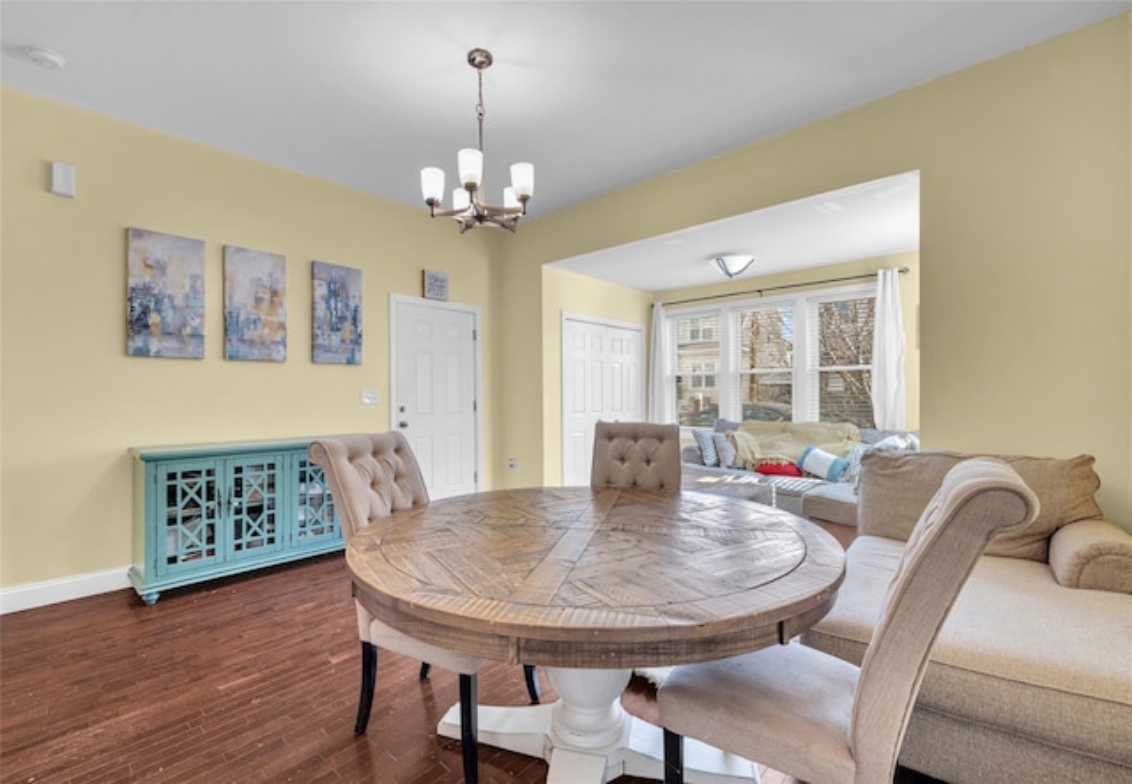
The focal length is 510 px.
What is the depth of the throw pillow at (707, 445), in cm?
494.1
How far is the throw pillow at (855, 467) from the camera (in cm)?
422.5
